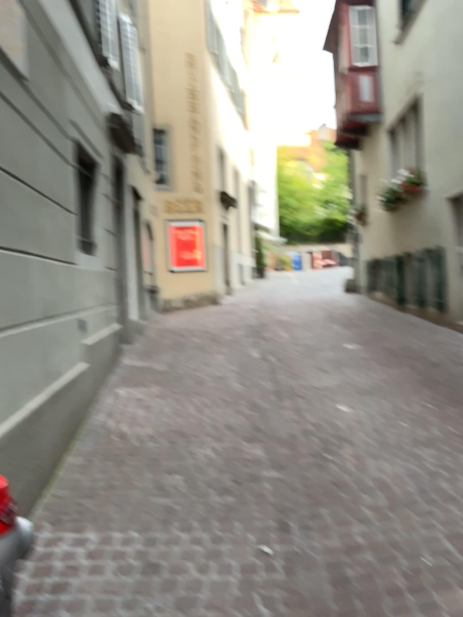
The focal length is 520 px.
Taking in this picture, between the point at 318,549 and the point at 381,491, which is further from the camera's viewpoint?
the point at 381,491

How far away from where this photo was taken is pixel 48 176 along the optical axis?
11.5ft

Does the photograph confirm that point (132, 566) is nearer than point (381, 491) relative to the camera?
Yes

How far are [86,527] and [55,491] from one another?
0.50m

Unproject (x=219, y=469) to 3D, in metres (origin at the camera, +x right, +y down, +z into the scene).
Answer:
(-0.08, 1.04, 3.31)

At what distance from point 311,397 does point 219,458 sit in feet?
4.96

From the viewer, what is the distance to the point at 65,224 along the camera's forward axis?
3.93 metres

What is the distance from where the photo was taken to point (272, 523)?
2660 mm

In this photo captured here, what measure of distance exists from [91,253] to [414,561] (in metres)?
3.74

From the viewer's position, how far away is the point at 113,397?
16.0 ft

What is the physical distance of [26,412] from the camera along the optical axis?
2.74m

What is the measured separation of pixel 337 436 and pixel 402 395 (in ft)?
3.63

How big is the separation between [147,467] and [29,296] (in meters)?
1.32

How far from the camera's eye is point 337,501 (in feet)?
9.38

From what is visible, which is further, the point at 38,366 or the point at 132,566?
the point at 38,366

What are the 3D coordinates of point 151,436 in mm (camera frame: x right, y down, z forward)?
(-606, 975, 3916)

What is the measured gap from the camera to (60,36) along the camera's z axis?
13.4ft

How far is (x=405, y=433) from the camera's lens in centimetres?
375

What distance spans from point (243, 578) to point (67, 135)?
3.43m

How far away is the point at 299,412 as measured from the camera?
4.39m

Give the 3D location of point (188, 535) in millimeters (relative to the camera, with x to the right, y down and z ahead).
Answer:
(-217, 1119, 2549)
